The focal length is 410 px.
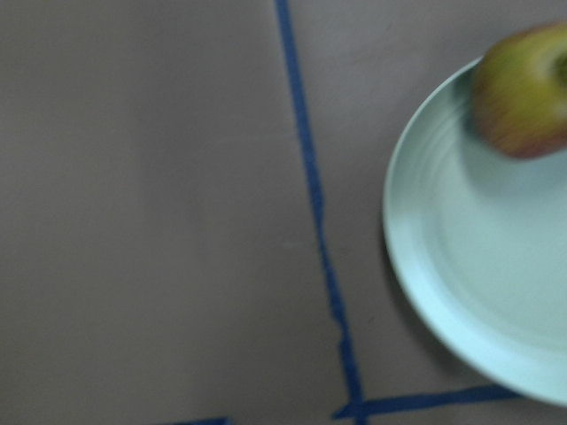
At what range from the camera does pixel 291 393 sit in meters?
0.288

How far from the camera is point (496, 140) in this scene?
0.829ft

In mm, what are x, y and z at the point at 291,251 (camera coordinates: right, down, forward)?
(5, 30, 299)

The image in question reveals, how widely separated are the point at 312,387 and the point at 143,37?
1.000 ft

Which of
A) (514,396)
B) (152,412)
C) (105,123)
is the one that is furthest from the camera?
(105,123)

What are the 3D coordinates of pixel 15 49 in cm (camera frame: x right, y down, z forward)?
(-23.7, -14.3, 35.9)

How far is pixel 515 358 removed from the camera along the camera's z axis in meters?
0.254

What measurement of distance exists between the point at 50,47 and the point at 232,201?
216mm

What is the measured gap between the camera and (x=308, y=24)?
31.8 cm

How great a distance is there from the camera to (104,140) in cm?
33.4

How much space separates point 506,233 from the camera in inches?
10.71

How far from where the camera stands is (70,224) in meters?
0.330

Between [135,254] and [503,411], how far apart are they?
0.920 feet

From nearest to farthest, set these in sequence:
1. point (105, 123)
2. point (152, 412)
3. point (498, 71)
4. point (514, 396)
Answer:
point (498, 71), point (514, 396), point (152, 412), point (105, 123)

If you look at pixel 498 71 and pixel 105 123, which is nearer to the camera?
pixel 498 71

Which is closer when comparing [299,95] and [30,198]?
[299,95]

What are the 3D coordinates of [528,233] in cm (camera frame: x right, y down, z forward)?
(16.1, 1.5, 27.0)

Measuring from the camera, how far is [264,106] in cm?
31.5

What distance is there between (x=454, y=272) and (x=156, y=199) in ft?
0.736

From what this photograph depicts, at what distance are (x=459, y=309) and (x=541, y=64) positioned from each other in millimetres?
152

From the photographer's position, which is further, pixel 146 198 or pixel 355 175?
pixel 146 198

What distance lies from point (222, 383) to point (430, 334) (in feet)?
0.493

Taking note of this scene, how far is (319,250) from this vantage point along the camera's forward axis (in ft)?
0.971
